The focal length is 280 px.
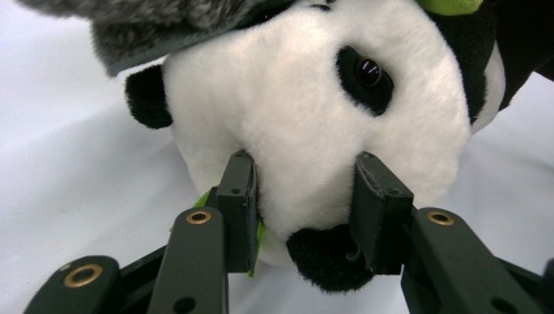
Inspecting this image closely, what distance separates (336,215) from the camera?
0.388ft

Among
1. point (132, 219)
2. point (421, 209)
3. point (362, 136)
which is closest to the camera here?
point (421, 209)

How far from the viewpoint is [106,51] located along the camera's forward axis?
10.9 cm

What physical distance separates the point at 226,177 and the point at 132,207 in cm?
8.8

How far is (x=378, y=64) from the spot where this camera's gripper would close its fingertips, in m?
0.055

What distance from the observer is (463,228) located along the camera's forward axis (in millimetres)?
64

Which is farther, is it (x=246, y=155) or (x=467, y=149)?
(x=467, y=149)

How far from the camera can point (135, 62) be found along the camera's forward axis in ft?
0.365

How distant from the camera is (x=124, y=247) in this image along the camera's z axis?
0.132 m

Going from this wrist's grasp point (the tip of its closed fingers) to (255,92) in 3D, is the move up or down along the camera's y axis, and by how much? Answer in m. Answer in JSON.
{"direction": "up", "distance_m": 0.032}

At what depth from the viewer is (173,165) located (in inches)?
6.55

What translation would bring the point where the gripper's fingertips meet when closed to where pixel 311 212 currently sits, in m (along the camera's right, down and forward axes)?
(0.005, 0.015, 0.003)

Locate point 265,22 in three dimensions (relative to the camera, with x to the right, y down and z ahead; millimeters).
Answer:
(-4, -52, 109)

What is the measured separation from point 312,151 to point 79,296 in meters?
0.082

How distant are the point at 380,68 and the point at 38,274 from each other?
0.165 m

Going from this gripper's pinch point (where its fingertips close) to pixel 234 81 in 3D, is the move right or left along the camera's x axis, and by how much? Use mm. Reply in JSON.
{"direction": "left", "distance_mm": 26}

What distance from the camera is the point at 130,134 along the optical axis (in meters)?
0.172

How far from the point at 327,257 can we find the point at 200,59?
0.305ft

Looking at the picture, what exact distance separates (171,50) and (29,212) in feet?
0.332

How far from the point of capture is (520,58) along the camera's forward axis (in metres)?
0.152

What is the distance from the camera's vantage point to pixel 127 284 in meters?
0.062

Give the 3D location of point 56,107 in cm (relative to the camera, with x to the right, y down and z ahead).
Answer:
(-13.3, -3.0, 17.0)

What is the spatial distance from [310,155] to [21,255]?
129 mm

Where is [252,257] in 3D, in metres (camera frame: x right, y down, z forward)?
(-0.007, 0.029, 0.082)

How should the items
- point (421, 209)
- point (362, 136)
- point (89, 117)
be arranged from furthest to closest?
point (89, 117), point (362, 136), point (421, 209)

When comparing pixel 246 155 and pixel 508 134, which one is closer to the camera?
pixel 246 155

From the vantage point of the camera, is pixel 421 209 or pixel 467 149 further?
pixel 467 149
